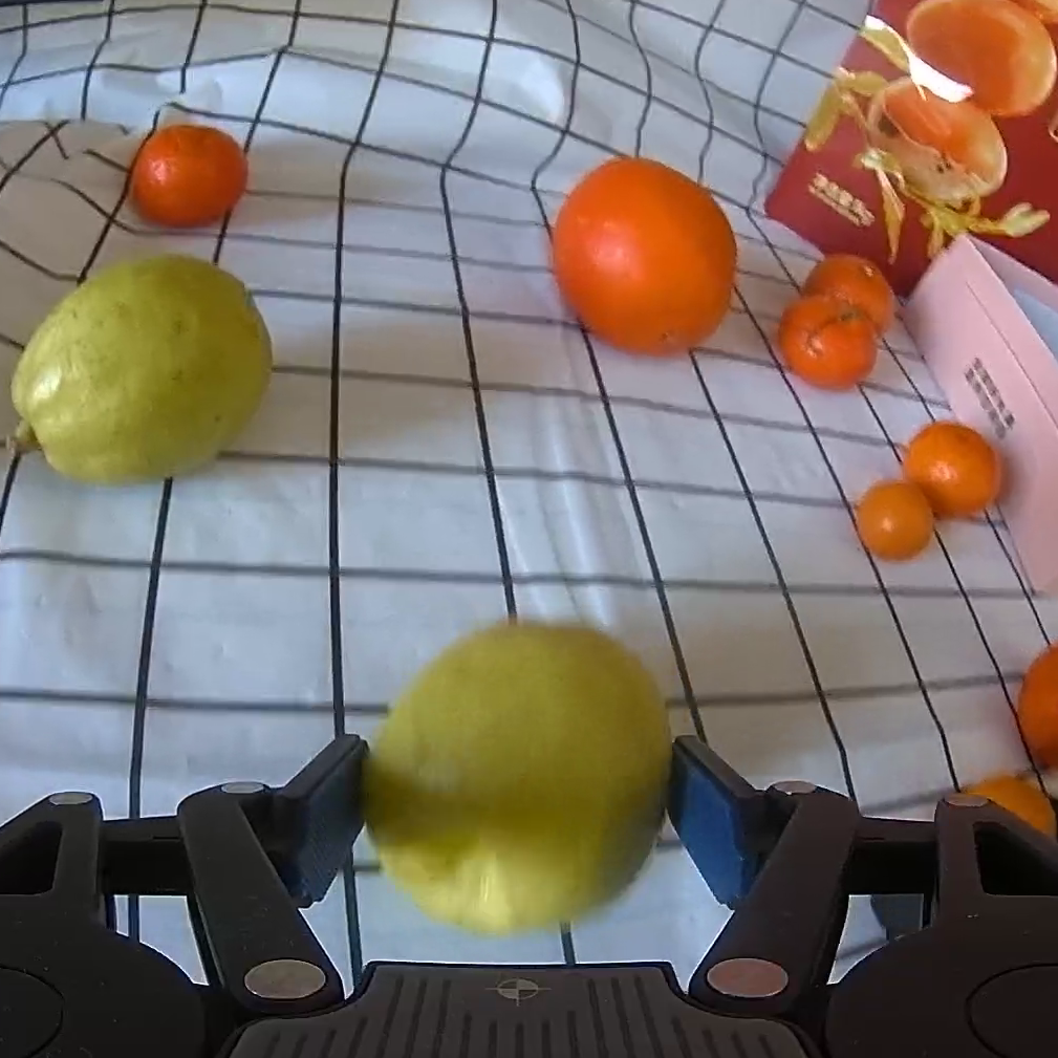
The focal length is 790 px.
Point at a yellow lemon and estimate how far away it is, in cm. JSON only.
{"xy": [519, 778], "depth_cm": 12.0}
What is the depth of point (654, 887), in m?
0.177
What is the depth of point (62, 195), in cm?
23.5
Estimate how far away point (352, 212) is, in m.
0.307
